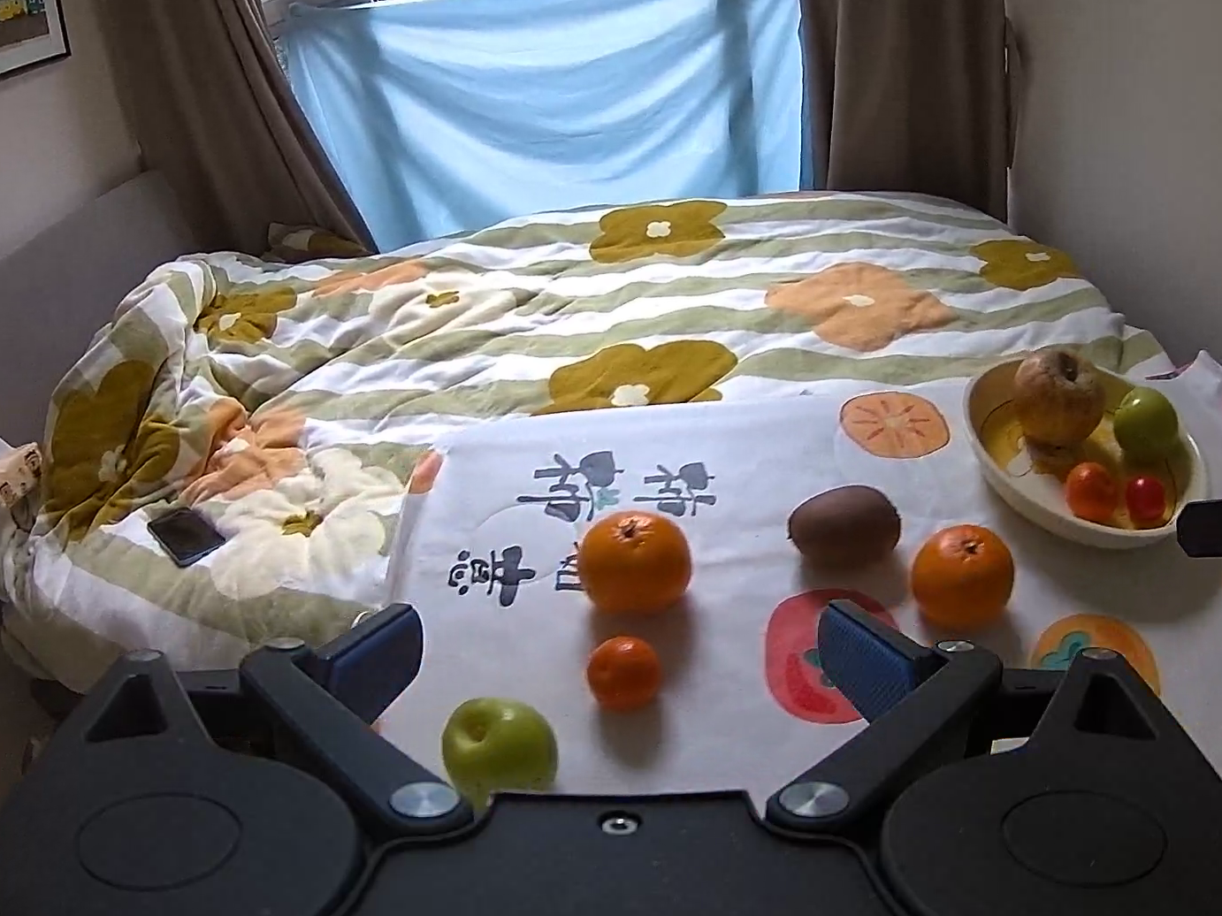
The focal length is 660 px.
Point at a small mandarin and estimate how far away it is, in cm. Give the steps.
Pixel: (622, 673)
Edges: (588, 683), (661, 665)
Size in pixels = √((661 − 588)² + (683 − 665)²) = 75 px
Actual size ≈ 3.6 cm
Distance from the camera = focal length × actual size ÷ size in pixels = 660 × 3.6 ÷ 75 = 31.7 cm
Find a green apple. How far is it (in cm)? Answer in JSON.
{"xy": [497, 744], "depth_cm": 26.0}
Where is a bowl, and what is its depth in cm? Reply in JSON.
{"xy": [999, 483], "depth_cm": 36.2}
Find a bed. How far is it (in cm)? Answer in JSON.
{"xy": [718, 292], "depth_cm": 104.2}
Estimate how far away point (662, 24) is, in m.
1.372
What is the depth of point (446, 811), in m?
0.060
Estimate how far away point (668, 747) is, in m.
0.296
